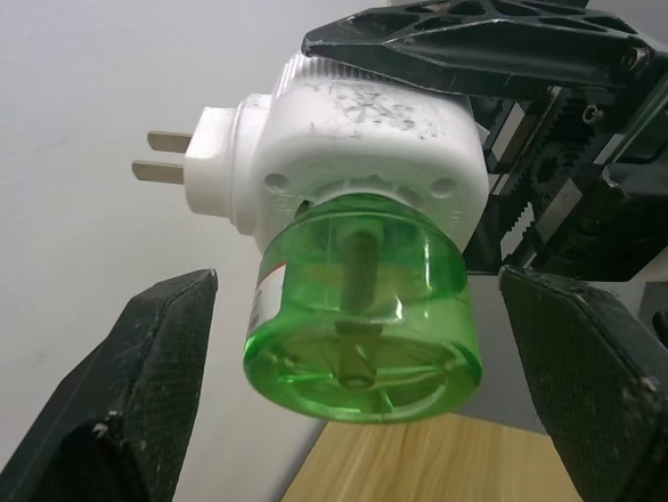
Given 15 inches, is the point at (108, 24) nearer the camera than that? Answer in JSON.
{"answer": true}
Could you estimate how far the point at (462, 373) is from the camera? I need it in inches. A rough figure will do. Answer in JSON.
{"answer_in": 3}
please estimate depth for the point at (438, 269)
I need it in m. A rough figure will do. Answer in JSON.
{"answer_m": 0.08}
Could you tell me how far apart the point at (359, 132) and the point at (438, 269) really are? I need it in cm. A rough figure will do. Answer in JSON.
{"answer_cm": 3}
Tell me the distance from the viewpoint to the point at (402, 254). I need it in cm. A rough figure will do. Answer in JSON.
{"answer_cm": 8}
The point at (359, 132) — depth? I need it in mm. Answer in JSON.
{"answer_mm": 84}
